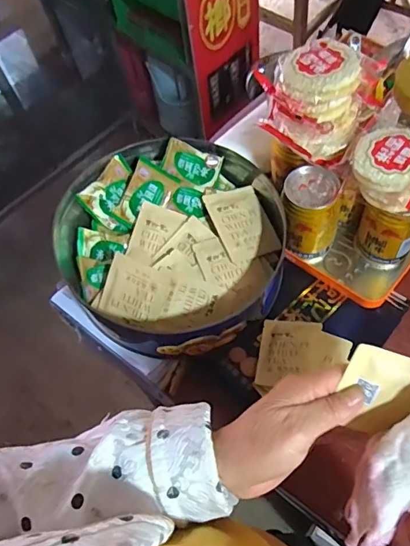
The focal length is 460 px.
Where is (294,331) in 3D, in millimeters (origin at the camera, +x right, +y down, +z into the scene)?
(93, 61, 460)

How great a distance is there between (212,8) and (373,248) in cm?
98.7

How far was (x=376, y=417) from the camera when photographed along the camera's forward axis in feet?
0.938

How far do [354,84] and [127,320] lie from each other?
0.304m

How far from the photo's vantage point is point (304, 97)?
42.4 centimetres

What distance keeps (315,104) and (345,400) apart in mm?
275

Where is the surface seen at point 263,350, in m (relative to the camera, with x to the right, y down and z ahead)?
(0.060, 0.080, 0.455)

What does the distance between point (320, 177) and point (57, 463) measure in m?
0.352

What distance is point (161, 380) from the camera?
0.463 m

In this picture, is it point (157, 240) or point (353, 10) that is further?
point (353, 10)

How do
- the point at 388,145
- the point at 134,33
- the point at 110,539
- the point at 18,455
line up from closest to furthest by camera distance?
1. the point at 110,539
2. the point at 18,455
3. the point at 388,145
4. the point at 134,33

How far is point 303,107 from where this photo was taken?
0.430 meters

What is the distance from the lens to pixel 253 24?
1.352 m

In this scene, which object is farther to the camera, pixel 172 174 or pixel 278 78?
pixel 172 174

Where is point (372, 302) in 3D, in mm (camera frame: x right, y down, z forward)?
(182, 33, 478)

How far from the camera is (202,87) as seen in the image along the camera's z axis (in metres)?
1.365

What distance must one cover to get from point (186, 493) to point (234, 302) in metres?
0.232

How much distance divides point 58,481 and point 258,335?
0.806 feet

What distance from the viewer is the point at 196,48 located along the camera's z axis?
1.276 m

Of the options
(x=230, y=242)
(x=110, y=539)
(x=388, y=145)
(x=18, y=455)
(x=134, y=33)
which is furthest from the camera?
(x=134, y=33)

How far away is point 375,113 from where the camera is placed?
17.97 inches

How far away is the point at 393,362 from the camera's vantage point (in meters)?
0.277

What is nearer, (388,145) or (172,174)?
(388,145)
